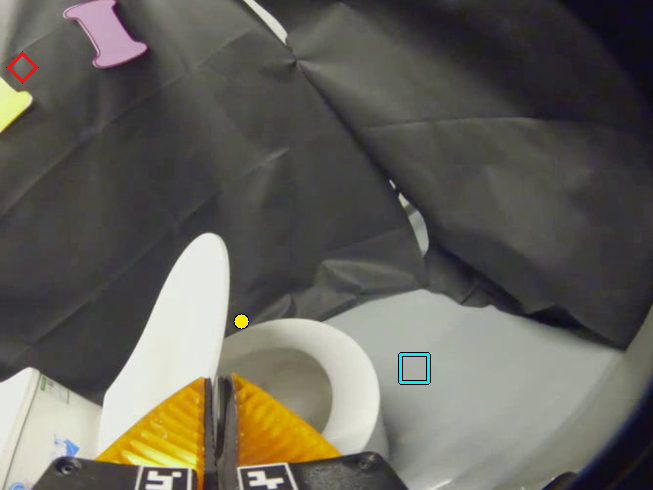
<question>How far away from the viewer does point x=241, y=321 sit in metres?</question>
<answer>1.113</answer>
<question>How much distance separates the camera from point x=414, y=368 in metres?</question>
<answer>0.770</answer>
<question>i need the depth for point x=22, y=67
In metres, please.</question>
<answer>0.398</answer>
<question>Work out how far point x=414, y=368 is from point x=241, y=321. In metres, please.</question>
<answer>0.663</answer>
